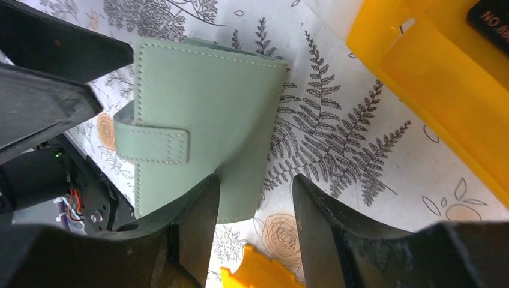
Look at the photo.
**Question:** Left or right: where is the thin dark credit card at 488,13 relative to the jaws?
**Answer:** Right

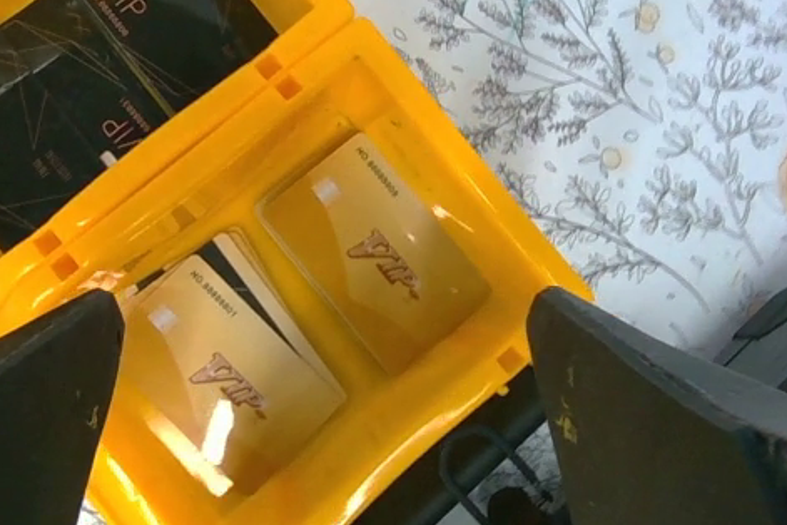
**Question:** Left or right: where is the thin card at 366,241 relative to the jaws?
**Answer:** Right

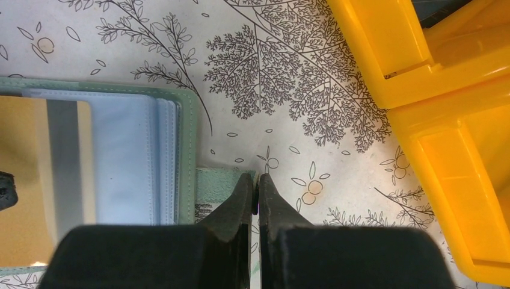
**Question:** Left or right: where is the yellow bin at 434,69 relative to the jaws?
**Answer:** Right

